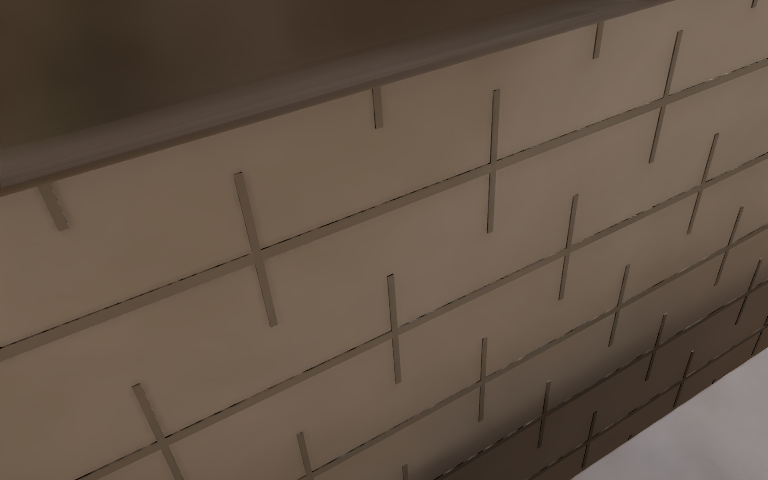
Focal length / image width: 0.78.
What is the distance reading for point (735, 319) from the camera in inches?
51.22

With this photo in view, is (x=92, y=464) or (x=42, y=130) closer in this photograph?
(x=42, y=130)

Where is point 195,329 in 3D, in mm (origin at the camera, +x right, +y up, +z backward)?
(-179, -85, -576)

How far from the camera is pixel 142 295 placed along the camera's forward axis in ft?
1.726

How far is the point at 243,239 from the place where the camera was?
0.554 m

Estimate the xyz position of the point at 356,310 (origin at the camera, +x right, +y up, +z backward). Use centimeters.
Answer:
(-3.1, -7.9, -67.8)

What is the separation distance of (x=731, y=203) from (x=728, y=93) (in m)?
0.246

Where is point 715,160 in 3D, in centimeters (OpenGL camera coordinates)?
(50.6, 12.1, -92.6)

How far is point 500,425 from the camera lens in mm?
986

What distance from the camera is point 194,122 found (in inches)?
9.94

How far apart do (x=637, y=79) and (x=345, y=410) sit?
540 millimetres

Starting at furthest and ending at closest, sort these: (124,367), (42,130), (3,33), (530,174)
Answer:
(530,174), (124,367), (42,130), (3,33)

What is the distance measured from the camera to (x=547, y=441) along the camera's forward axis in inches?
43.71

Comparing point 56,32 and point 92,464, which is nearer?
point 56,32

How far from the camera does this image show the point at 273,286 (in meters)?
0.599

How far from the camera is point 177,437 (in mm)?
629

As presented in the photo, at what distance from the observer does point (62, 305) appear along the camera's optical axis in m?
0.495

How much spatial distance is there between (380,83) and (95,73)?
0.132 m

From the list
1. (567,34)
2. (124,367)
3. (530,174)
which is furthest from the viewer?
(530,174)

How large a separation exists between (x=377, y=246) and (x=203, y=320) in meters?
0.192

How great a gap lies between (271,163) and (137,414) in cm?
28.2

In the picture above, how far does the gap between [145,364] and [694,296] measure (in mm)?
982
